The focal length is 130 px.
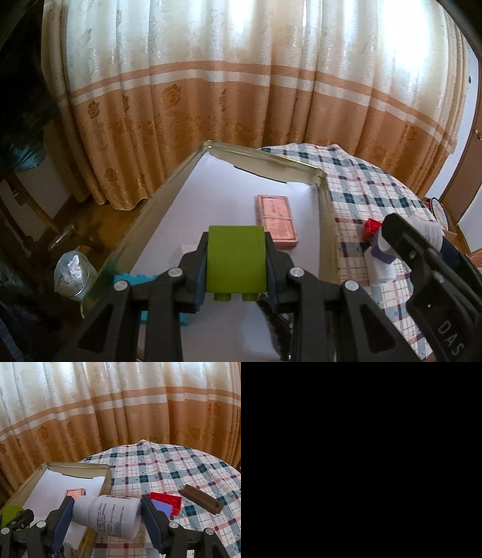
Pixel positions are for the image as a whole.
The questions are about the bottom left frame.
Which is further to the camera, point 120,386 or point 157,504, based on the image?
point 120,386

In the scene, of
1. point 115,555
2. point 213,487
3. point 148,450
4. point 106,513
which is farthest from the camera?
point 148,450

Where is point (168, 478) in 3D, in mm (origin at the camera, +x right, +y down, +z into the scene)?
(115, 43, 295)

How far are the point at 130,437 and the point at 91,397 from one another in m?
0.251

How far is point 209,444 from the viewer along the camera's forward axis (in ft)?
2.224

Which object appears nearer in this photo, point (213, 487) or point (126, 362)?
point (213, 487)

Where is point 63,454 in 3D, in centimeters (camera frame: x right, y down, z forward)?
(-34.2, -3.3, 74.2)

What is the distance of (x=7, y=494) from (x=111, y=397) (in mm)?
1267

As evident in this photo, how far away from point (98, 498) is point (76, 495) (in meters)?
0.169

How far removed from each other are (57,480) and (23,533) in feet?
0.897

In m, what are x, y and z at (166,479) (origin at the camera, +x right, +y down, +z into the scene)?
(0.106, 0.044, 0.292)

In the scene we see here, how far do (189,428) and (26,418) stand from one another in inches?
33.78

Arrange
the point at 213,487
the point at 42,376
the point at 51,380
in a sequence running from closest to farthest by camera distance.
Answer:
the point at 213,487
the point at 51,380
the point at 42,376

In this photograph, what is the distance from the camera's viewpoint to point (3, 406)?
48.0cm

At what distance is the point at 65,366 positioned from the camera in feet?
1.461

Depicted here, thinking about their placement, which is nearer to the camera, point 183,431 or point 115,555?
point 115,555

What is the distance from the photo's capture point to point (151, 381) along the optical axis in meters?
0.450

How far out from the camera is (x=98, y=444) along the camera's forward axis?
61.9 cm

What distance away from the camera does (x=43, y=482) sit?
30.0 centimetres

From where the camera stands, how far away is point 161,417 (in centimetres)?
51.2

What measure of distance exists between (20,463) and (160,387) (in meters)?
0.964

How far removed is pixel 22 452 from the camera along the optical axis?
2.076 ft

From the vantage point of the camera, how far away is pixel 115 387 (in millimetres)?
484
